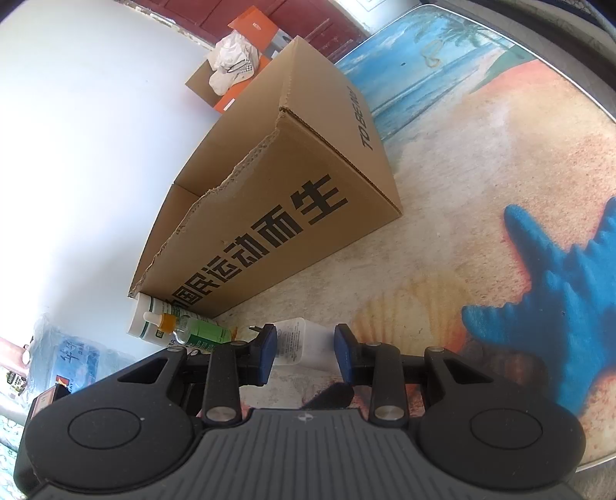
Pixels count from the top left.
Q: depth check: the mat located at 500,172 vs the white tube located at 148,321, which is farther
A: the white tube
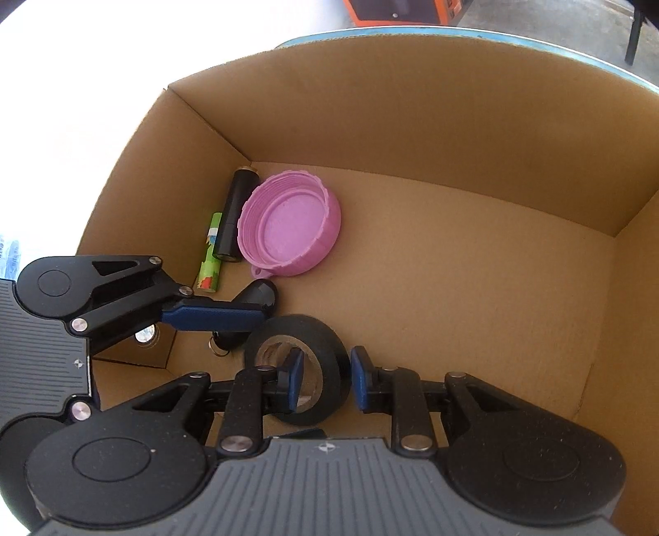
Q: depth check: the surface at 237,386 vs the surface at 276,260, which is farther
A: the surface at 276,260
